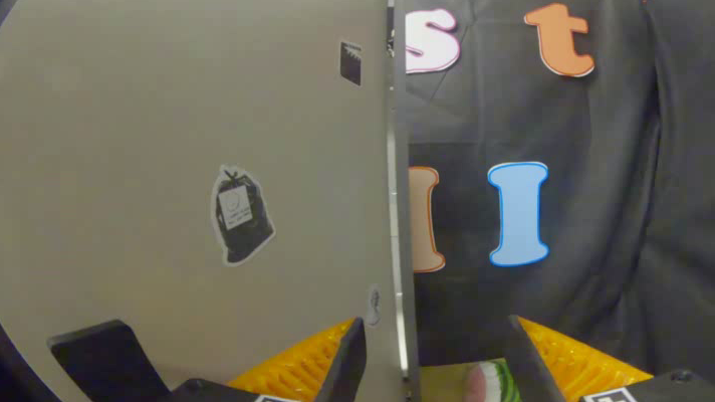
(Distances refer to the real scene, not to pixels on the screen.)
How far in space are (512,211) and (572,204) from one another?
7.32 inches

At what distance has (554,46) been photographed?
73.0 centimetres

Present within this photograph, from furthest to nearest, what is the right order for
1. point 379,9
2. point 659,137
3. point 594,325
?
1. point 594,325
2. point 659,137
3. point 379,9

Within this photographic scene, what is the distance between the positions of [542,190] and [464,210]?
232mm

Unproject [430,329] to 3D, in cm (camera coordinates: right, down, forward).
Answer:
(20.2, 45.0, 91.6)

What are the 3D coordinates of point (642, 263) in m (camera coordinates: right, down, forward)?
(0.867, 0.244, 0.726)

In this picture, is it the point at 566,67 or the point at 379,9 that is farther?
the point at 566,67

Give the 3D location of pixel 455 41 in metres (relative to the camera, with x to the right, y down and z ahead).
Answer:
(0.252, -0.520, 0.801)

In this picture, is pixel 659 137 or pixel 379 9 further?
pixel 659 137

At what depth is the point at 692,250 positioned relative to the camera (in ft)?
1.727

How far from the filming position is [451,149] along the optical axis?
0.840 m

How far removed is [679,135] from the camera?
574 mm

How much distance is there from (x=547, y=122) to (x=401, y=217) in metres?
0.654

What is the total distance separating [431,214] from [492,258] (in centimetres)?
22.8

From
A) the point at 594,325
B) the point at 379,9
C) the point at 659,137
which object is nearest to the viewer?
the point at 379,9

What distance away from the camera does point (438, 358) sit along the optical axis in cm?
92.8

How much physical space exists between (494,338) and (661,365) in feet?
1.938

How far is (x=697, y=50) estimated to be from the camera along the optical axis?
0.433m

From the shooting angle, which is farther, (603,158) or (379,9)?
(603,158)

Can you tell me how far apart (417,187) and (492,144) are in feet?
0.805

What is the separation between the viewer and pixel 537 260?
824 mm

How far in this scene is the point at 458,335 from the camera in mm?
906

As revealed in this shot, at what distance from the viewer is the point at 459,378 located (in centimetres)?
72.3
